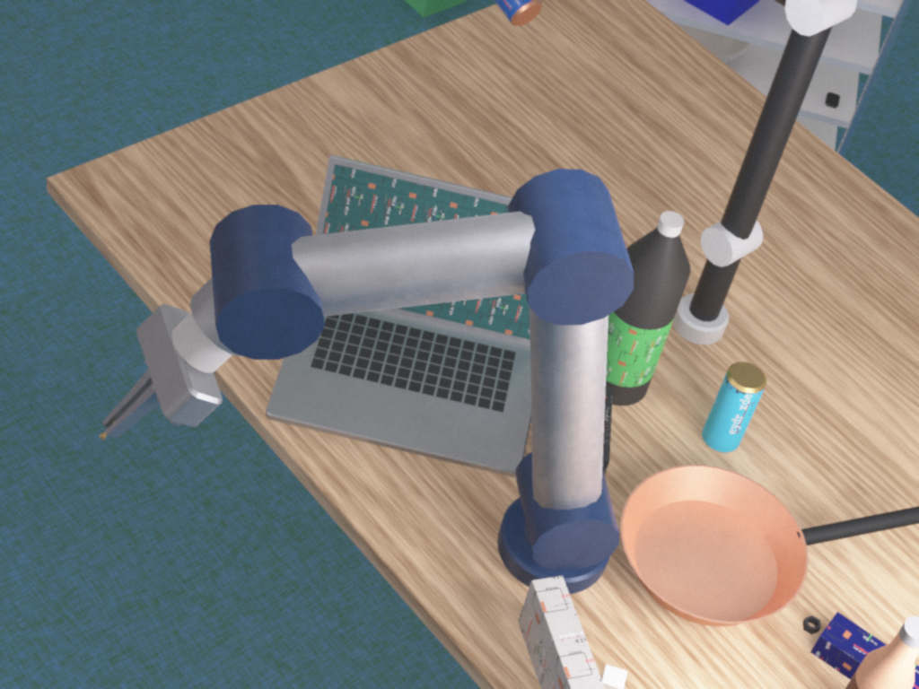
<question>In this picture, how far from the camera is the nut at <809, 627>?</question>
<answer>About 2.02 metres.</answer>
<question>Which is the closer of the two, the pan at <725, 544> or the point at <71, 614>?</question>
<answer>The pan at <725, 544>.</answer>
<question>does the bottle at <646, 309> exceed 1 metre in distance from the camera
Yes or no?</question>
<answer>Yes.</answer>
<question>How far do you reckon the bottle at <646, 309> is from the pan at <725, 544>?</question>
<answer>About 0.32 metres.</answer>
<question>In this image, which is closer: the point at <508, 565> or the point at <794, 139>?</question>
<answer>The point at <508, 565>.</answer>
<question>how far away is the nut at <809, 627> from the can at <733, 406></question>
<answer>About 0.30 metres.</answer>
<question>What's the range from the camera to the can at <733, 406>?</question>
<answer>About 2.13 metres.</answer>
